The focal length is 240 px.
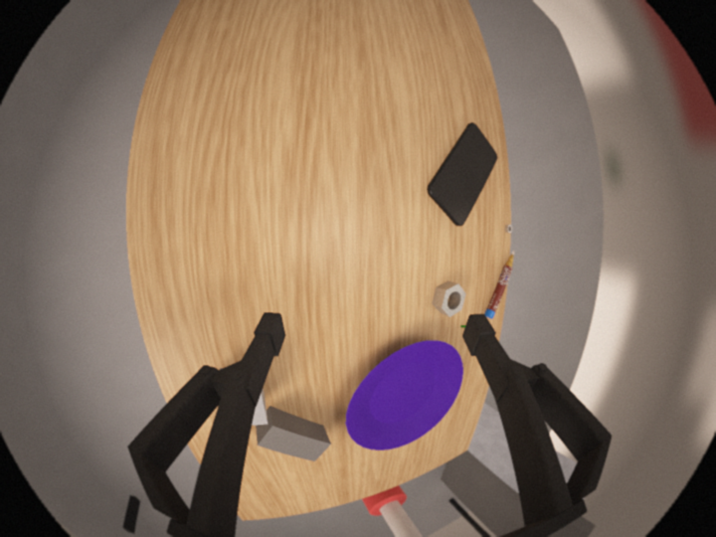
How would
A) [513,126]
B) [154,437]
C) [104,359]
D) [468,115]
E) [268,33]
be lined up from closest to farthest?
[154,437] < [268,33] < [468,115] < [104,359] < [513,126]

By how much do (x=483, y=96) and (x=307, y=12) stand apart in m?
0.300

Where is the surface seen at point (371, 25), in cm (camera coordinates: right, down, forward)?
(1.8, -33.1, 21.5)

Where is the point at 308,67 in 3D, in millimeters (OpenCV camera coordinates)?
(-54, -223, 202)

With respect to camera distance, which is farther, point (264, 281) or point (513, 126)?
point (513, 126)

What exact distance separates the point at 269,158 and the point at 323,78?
115mm

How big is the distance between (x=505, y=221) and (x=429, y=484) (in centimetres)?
245.3

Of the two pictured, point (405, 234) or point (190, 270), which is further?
point (405, 234)

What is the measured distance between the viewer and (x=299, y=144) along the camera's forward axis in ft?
0.711

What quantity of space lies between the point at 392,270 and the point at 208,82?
29.6 centimetres

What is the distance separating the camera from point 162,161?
16.7 cm

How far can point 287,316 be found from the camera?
0.782 ft

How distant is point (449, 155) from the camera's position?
0.277m

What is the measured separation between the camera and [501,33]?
1176mm

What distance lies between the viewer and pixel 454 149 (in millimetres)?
278

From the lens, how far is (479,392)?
39.4 cm

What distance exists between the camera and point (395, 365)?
0.289 m
